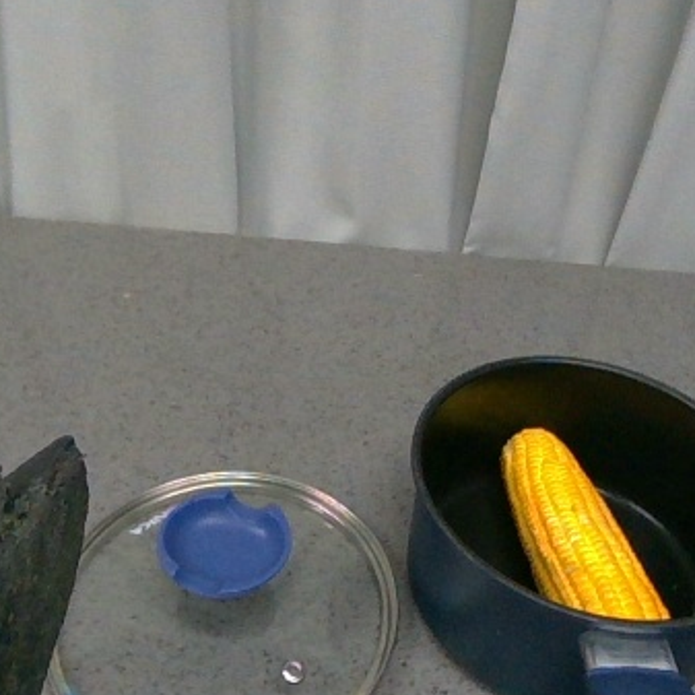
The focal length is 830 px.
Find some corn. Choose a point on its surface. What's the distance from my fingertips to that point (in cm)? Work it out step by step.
Where the fingertips would meet: at (430, 469), depth ≈ 10.2 cm
Corn: at (576, 543), depth ≈ 37.4 cm
Forward = object depth - fingertip depth = 37.4 - 10.2 = 27.2 cm
Right of the fingertips ≈ 9.4 cm
Down from the fingertips ≈ 8.3 cm
Total distance = sqrt(forward^2 + right^2 + down^2) = sqrt(27.2^2 + 9.4^2 + 8.3^2) = 30.0 cm
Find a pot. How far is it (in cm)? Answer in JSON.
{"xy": [685, 485], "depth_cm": 43.4}
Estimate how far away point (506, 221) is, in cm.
69.5
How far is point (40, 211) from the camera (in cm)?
73.5
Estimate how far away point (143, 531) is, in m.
0.44
